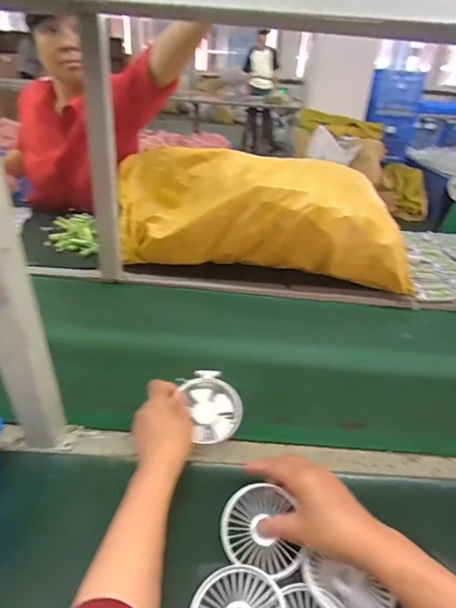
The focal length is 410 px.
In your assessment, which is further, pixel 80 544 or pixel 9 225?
pixel 80 544

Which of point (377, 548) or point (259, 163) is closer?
point (377, 548)

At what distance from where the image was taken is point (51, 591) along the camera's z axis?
0.41 m

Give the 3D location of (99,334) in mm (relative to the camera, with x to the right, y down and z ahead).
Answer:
(-229, 54, 718)

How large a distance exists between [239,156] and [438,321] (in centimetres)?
55.1

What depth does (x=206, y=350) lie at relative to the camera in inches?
28.29

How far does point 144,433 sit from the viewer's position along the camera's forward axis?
1.519 feet

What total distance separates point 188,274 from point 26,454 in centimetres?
50.6

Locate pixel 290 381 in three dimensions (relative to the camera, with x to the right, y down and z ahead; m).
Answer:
(0.103, 0.128, 0.666)

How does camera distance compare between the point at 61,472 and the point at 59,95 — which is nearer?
the point at 61,472

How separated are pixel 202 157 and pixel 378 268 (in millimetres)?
454

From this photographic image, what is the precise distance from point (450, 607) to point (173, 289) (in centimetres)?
67.1

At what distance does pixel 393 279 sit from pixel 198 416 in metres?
0.55

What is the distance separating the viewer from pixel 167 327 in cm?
76.0

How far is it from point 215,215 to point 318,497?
60.2cm

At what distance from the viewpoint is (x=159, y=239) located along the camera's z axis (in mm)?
877

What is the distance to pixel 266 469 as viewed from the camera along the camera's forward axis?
43.6 cm

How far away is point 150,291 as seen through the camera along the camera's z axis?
0.85m

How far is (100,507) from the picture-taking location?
0.48 metres

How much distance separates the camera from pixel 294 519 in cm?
39.8

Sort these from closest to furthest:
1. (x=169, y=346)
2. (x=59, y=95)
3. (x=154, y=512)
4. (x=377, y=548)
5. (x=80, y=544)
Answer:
(x=377, y=548), (x=154, y=512), (x=80, y=544), (x=169, y=346), (x=59, y=95)

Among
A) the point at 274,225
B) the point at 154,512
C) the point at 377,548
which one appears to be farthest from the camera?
the point at 274,225

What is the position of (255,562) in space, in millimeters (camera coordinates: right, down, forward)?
(28, 264, 413)
